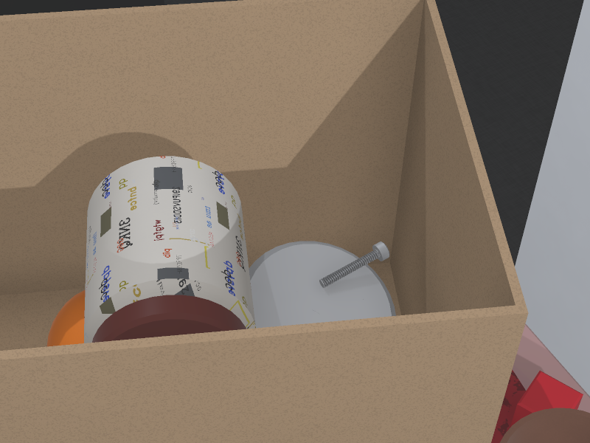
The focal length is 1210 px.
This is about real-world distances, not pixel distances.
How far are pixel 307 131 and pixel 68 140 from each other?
0.427 ft

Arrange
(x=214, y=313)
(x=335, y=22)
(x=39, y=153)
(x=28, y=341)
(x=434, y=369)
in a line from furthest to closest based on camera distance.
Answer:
(x=28, y=341)
(x=39, y=153)
(x=335, y=22)
(x=214, y=313)
(x=434, y=369)

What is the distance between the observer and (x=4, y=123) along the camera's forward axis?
25.01 inches

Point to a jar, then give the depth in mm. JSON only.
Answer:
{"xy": [165, 253], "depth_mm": 551}

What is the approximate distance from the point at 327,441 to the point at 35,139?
0.23 m

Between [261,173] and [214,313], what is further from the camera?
[261,173]

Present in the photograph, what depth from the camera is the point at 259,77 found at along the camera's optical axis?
2.074 ft

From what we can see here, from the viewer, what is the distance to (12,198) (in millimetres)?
680

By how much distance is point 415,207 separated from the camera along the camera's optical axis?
2.198 ft

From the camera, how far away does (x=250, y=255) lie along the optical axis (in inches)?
29.37

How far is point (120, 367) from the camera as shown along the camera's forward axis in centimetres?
47.3

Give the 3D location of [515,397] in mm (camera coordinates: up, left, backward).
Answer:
(-103, -129, -710)

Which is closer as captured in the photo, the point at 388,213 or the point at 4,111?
the point at 4,111

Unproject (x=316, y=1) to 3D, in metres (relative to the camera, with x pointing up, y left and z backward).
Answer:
(0.108, -0.011, -0.597)

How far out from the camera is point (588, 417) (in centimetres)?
60.9

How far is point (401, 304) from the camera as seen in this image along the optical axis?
2.423 feet

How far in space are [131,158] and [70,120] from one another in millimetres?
44

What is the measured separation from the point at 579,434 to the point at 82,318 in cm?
26.5
